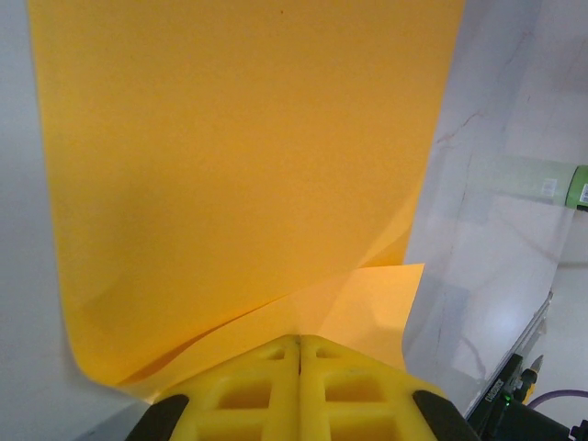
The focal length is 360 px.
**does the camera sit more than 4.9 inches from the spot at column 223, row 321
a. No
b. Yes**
a

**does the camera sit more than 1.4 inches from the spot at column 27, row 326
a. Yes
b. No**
a

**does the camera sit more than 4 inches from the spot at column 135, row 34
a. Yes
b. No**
b

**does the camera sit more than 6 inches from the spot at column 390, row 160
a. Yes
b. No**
b

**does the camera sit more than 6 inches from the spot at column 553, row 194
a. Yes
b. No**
a

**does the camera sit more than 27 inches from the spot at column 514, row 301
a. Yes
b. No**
b

